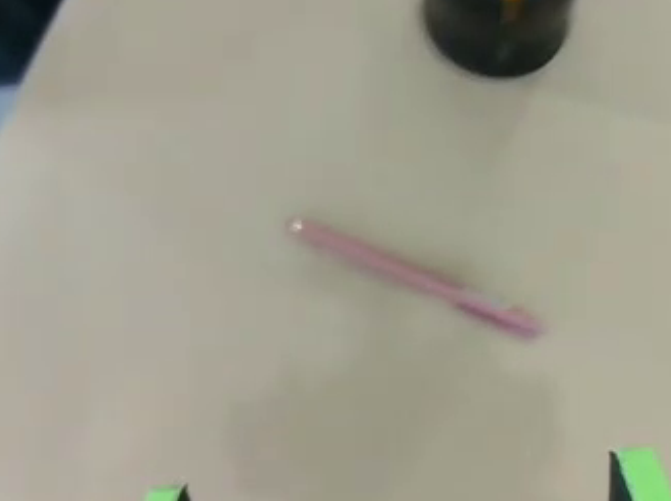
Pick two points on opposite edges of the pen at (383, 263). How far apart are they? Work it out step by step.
True size ≈ 14.2 cm
Edges: (289, 223), (541, 331)
Apparent size = sqrt((541 - 289)^2 + (331 - 223)^2) = 274 px
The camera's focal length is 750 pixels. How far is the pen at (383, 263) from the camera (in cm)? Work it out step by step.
Depth = focal length * true size / apparent size = 750 * 14.2 / 274 = 38.9 cm
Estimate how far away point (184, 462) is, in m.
0.39
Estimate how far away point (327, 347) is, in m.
0.39
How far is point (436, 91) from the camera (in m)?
0.40
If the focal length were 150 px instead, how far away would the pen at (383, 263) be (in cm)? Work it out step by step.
Depth = focal length * true size / apparent size = 150 * 14.2 / 274 = 7.8 cm
